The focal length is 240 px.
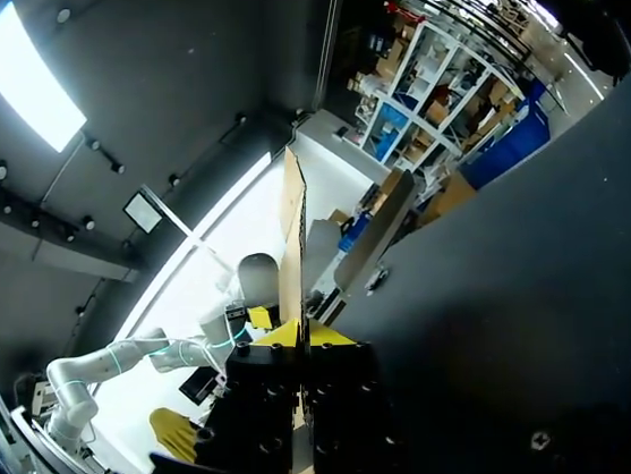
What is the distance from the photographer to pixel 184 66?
1.838 meters

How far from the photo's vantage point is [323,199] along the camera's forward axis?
12.146 feet

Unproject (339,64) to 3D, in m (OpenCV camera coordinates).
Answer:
(0.434, -2.900, 3.243)

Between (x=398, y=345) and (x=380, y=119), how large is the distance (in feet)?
10.570

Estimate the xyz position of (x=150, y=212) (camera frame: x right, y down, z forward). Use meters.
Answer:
(-1.186, -0.177, 1.416)

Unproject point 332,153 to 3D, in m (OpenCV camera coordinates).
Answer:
(0.277, -1.320, 3.632)

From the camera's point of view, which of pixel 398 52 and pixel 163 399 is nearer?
pixel 398 52

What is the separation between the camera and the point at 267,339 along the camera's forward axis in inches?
3.65

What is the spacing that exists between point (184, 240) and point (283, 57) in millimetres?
3017

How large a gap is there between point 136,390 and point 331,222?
4.103 m

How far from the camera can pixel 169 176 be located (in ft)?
9.634

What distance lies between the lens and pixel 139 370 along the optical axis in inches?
96.58

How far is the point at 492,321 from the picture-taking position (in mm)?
177

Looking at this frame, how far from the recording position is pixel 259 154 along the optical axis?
3633mm

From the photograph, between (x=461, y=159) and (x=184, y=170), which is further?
(x=184, y=170)

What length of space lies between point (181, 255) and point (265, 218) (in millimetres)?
1376

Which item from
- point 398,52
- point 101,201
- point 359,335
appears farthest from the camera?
point 101,201

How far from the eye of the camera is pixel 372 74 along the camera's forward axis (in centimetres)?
237.8

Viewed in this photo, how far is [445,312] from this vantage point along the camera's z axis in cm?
26.8

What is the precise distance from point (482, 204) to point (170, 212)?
170.6 cm

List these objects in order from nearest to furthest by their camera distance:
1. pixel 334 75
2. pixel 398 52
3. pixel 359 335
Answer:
pixel 359 335, pixel 398 52, pixel 334 75

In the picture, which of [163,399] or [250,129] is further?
[250,129]

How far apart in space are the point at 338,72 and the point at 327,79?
33.7 cm
